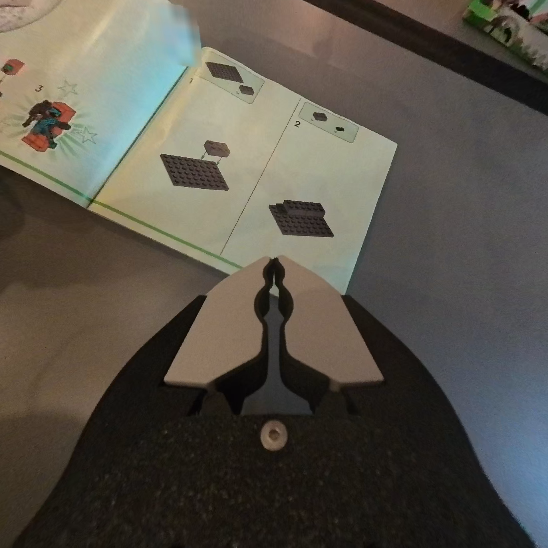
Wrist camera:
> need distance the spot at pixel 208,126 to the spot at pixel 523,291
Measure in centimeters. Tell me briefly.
Straight line: 30.5 cm.
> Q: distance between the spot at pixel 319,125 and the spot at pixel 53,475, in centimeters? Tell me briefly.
Roughly 31.2 cm in a straight line.
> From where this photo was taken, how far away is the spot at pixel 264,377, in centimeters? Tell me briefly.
About 7.6 cm.
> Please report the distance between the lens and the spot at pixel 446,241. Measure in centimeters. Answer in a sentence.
Its depth is about 20.1 cm.
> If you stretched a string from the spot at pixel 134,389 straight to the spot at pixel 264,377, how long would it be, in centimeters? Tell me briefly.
About 3.7 cm.
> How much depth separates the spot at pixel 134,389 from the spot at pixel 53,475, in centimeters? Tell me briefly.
About 7.2 cm.
